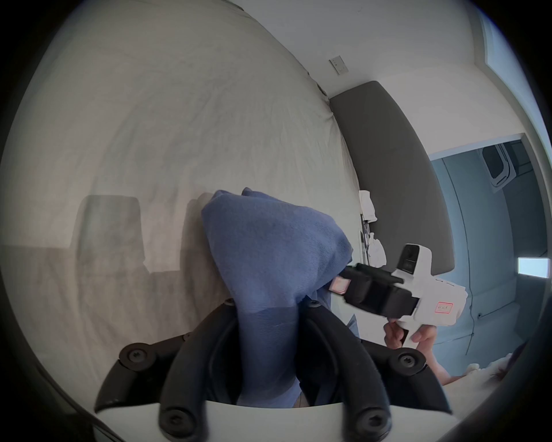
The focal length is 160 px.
Judging by eye, pixel (280, 354) is 0.07 meters from the camera.
The 3D distance between pixel (165, 145) and pixel (319, 116) comes to 0.67 meters.
Pixel (159, 271) is at a depth of 0.09 meters.
Out of pixel (319, 116) and pixel (191, 118), closest to the camera is pixel (191, 118).
In camera coordinates, pixel (165, 145) has a depth of 0.11 meters.
The camera sees pixel (243, 309) at a depth of 0.08 meters.
Pixel (283, 360) lies at roughly 0.07 meters from the camera.
